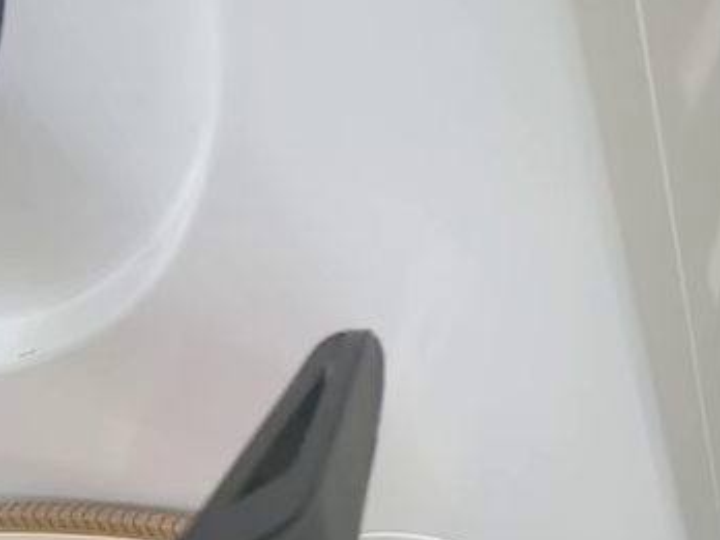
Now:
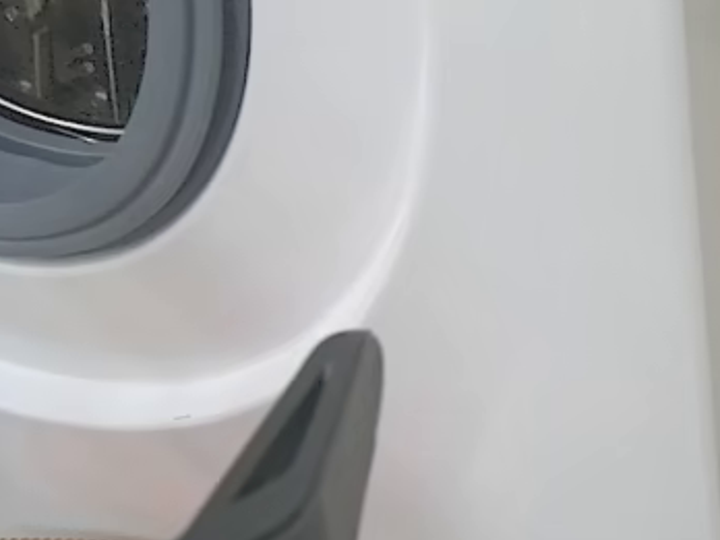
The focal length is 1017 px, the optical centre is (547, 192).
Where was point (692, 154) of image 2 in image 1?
out of view
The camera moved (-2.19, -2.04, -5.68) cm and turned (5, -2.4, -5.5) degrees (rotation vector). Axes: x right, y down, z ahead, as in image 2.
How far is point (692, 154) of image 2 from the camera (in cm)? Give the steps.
Same point in image 1: out of view, so can't triangulate
Depth by eye ≈ 24.5 cm
